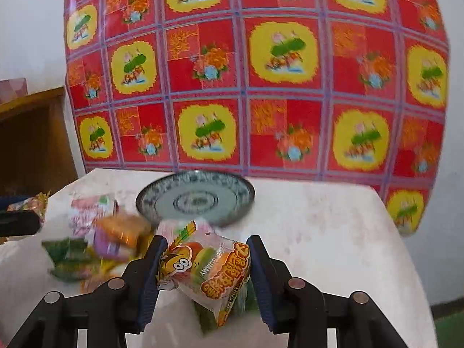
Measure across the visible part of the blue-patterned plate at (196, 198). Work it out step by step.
Actual span ~ 17.4 cm
Edges: (136, 197), (254, 199)
Apparent span = sqrt((254 - 136)**2 + (199 - 197)**2) = 118 px
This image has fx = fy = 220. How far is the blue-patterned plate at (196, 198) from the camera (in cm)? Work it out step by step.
Depth = focal length * actual span / apparent span = 220 * 17.4 / 118 = 32.4 cm
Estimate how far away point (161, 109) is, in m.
0.42
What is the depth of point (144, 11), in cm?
33.1
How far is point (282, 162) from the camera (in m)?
0.39
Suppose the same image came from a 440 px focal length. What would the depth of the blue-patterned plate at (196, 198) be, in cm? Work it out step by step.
Depth = focal length * actual span / apparent span = 440 * 17.4 / 118 = 64.9 cm
